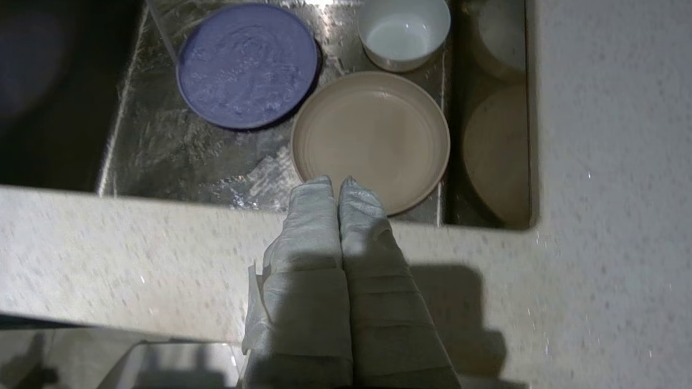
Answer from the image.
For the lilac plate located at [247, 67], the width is 0.198 meters.
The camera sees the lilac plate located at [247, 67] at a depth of 0.563 meters.
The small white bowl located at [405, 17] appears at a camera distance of 0.562 meters.
